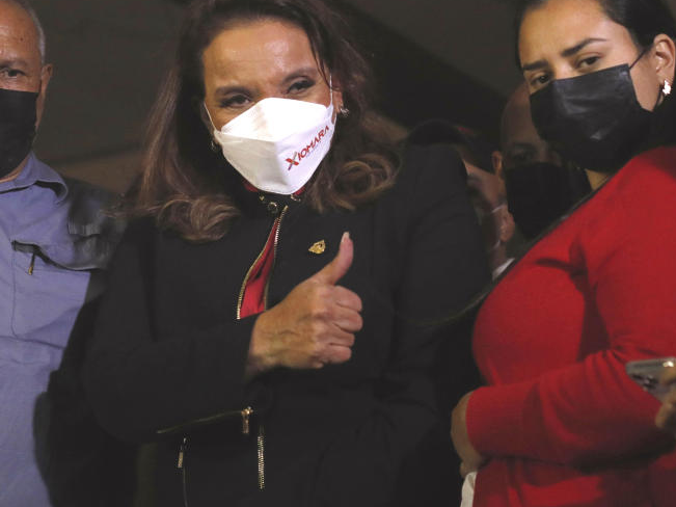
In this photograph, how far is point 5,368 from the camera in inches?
103

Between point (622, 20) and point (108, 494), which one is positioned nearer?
point (622, 20)

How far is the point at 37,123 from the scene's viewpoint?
2931mm

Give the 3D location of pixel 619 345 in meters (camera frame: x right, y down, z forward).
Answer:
(0.41, 0.13, 1.76)

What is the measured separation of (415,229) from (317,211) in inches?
8.1

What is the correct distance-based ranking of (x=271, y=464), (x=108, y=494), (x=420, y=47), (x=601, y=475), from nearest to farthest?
(x=601, y=475) → (x=271, y=464) → (x=108, y=494) → (x=420, y=47)

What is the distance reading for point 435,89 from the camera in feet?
12.4

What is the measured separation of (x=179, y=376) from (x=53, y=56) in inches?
103

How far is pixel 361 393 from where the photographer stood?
2221mm

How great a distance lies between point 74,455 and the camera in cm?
268

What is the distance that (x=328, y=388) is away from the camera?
7.27 feet

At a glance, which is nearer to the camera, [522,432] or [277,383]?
[522,432]

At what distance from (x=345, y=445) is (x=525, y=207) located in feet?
2.69

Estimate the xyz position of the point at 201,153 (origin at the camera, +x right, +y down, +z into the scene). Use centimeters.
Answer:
(-29, -22, 261)

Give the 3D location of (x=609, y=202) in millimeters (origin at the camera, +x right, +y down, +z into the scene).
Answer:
(434, -82, 1951)

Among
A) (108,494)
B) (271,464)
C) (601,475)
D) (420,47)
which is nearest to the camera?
(601,475)

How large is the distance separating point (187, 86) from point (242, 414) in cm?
79

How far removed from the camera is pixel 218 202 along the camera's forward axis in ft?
8.07

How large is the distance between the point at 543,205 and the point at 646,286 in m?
0.91

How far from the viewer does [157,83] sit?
14.3 feet

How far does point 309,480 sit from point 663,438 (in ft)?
2.08

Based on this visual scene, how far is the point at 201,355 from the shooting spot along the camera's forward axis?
2.16 meters
